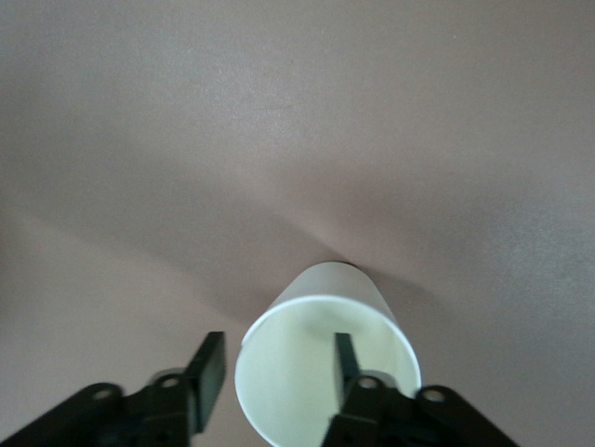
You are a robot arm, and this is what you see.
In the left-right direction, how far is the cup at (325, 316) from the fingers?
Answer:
right: 2.6 centimetres
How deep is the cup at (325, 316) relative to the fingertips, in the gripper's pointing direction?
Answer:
about 6.5 centimetres
